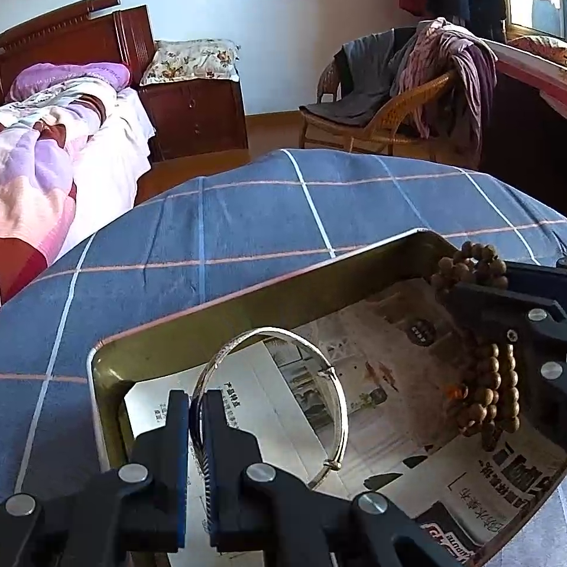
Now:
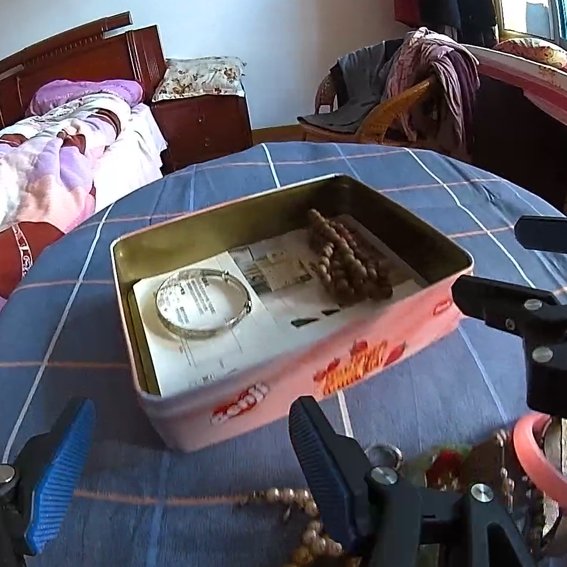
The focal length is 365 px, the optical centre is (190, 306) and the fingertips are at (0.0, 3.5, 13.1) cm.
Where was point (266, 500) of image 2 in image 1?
out of view
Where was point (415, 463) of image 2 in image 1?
out of view
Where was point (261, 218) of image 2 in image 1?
[310, 291]
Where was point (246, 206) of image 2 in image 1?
[294, 281]
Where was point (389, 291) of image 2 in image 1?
[499, 430]
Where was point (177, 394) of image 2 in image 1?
out of view
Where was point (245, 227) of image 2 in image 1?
[288, 304]
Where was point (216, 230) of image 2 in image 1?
[246, 312]
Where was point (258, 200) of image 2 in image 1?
[310, 274]
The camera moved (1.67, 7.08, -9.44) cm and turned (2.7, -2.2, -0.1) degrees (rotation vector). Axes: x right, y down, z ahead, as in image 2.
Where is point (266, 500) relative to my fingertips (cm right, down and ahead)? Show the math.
In image 1: out of view, so can't triangulate
Estimated depth: about 14.1 cm
Right of the camera: about 3.3 cm
Down from the camera: about 8.5 cm
Offset = (right, down, depth) - fingertips = (3.3, 8.5, 14.1) - (0.0, 3.5, 13.1) = (3.3, 5.0, 1.0) cm
Between the fingers? no
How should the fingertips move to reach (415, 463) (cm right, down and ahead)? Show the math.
In image 1: out of view, so can't triangulate
Estimated depth: about 11.6 cm
Right of the camera: about 9.0 cm
Down from the camera: about 6.3 cm
Offset = (right, down, depth) - fingertips = (9.0, 6.3, 11.6) - (0.0, 3.5, 13.1) = (9.0, 2.8, -1.5) cm
Between the fingers? no
